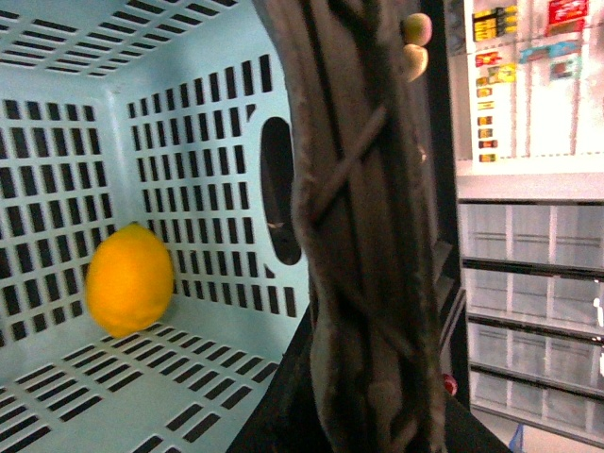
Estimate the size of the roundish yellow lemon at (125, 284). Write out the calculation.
Real size: about 7.8 cm
Edges: (93, 317), (165, 246)
Size in pixels = sqrt((165 - 93)^2 + (317 - 246)^2) = 101 px
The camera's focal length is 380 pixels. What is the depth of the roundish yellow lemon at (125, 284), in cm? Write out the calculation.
Depth = focal length * real size / size in pixels = 380 * 7.8 / 101 = 29.3 cm
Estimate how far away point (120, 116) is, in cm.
30.5
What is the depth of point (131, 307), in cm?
29.8
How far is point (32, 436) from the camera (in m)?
0.22
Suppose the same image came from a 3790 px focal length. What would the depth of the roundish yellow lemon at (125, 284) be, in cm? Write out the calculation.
Depth = focal length * real size / size in pixels = 3790 * 7.8 / 101 = 292.7 cm
